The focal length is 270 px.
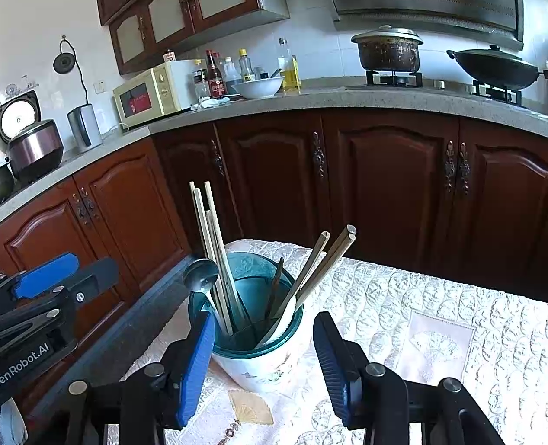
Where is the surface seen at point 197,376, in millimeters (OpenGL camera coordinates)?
(-28, -57, -84)

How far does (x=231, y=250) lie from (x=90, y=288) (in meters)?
0.374

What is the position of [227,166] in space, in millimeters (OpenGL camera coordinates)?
(-176, 219, -1006)

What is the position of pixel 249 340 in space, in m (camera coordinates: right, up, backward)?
(-0.028, -0.138, -0.292)

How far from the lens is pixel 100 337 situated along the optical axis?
3.120 feet

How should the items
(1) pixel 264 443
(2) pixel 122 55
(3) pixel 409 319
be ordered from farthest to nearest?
(2) pixel 122 55 > (3) pixel 409 319 > (1) pixel 264 443

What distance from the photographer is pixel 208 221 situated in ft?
0.950

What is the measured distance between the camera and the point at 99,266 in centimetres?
13.5

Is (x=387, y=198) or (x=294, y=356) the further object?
(x=387, y=198)

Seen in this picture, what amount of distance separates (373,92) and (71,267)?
2.390 ft

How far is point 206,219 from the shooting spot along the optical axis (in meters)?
0.290

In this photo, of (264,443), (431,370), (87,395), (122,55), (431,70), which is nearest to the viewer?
(87,395)

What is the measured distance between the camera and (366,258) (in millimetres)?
923

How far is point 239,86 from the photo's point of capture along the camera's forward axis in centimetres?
85.0

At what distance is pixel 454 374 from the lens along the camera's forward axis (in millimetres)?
242

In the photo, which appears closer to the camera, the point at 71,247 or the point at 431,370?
the point at 431,370

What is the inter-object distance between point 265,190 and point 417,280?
2.354ft

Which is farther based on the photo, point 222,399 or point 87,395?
point 222,399

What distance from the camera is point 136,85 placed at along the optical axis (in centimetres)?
119.8

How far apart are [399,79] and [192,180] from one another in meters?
0.935

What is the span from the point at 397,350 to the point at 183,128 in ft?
3.419

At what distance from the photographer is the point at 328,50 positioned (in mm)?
1082

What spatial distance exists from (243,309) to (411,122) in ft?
2.108
